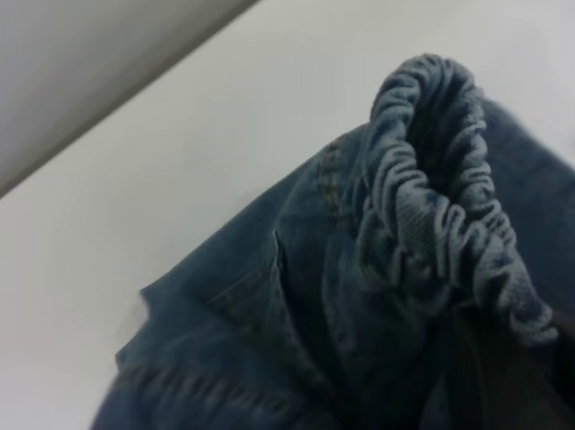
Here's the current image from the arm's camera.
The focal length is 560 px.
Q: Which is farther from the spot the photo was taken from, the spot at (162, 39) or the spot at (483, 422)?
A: The spot at (162, 39).
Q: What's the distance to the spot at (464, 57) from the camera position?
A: 15.9 in.
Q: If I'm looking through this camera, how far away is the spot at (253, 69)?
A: 16.4 in.
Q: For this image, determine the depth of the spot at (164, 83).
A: 16.6 in.
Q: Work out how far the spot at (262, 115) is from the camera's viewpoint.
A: 15.9 in.
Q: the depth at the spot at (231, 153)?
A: 15.5 in.
